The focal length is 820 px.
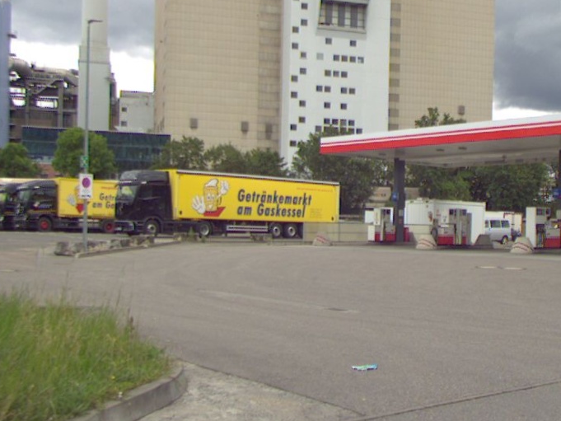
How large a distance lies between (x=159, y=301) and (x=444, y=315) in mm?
5265

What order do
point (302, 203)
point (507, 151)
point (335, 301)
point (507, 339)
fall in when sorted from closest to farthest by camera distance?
point (507, 339)
point (335, 301)
point (507, 151)
point (302, 203)

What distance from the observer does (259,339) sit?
9.72 metres

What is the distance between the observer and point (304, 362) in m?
8.05

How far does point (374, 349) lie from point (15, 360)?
4.56 m

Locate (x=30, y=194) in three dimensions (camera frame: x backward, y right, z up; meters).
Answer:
(-57.29, -17.03, 1.04)

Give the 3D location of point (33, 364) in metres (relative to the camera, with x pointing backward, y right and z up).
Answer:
(-5.44, -1.61, -0.98)

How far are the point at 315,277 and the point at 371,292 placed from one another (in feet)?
12.8

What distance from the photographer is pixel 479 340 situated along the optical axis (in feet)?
32.5

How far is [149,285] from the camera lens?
725 inches

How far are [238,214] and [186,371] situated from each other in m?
45.3

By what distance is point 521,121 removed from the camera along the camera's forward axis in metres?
33.4

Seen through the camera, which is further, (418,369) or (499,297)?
(499,297)

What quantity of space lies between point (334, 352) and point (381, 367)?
1.02 metres

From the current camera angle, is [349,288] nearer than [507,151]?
Yes

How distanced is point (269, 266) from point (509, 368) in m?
17.1

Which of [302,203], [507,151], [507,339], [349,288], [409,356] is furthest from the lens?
[302,203]

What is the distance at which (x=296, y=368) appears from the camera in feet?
25.2

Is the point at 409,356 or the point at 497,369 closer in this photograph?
the point at 497,369

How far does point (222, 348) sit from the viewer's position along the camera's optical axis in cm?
900

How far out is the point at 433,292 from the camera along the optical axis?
17040mm

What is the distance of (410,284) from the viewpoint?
18410mm

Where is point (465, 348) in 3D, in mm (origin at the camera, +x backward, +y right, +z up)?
(-9312, 2147, -1538)
